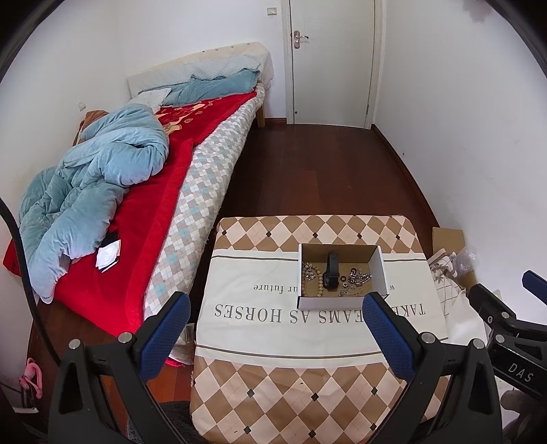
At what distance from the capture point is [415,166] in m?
1.252

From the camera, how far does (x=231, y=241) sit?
0.542m

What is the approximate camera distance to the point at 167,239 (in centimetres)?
51.9

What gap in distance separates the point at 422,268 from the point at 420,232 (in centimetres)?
82.2

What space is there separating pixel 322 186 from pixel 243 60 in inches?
55.06

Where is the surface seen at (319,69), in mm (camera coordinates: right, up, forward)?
(423, 1572, 1546)

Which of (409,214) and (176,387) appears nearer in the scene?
(176,387)

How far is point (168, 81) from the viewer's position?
5.043 feet

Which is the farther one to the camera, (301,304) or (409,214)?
(409,214)

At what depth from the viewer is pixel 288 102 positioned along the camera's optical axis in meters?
1.865

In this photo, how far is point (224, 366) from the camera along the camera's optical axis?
1.124 ft

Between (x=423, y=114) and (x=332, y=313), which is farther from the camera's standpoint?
(x=423, y=114)

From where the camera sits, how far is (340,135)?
188.4cm

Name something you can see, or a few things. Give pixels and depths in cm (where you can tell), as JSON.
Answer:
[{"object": "cloth-covered table", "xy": [260, 307], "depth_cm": 42.5}, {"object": "small open cardboard box", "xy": [380, 266], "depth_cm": 40.1}, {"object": "wooden bead bracelet", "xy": [319, 283]}, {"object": "black watch band", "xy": [331, 272]}, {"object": "bed", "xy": [144, 205], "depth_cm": 57.9}]

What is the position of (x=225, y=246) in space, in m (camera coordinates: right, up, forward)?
(-0.129, -0.039, 0.531)

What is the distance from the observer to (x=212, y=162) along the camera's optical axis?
0.771 meters

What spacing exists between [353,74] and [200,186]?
6.340 feet

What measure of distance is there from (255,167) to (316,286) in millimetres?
1271
